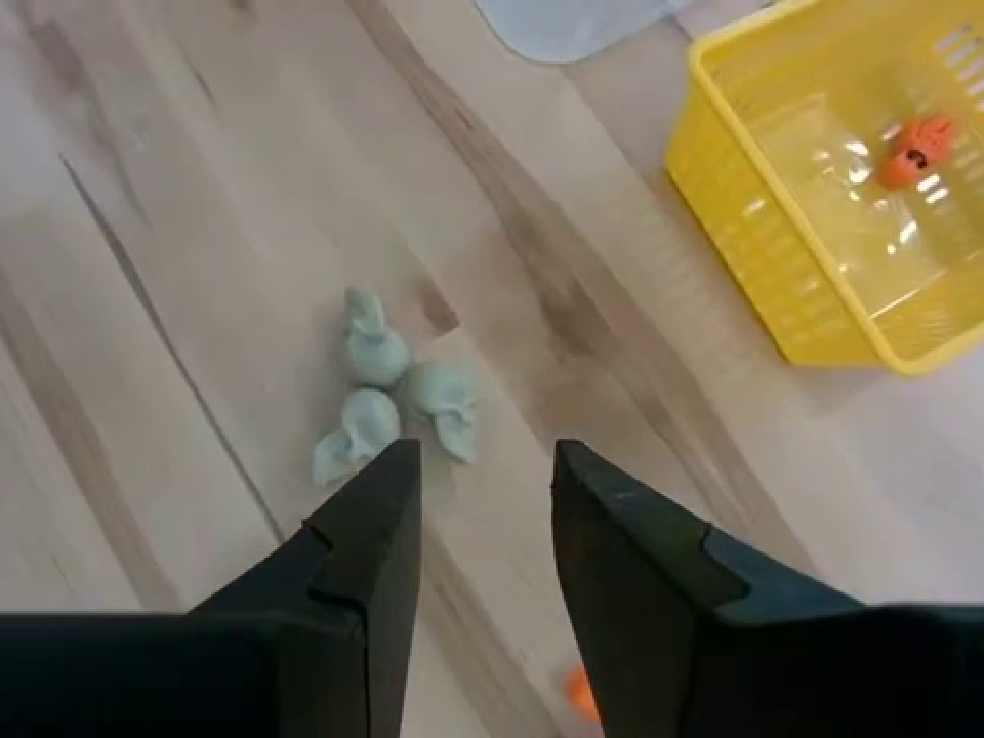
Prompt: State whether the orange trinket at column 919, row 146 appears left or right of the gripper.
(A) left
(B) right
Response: B

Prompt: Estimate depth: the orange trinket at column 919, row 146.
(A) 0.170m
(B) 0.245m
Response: B

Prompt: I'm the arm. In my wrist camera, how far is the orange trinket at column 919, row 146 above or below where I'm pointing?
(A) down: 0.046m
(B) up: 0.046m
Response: B

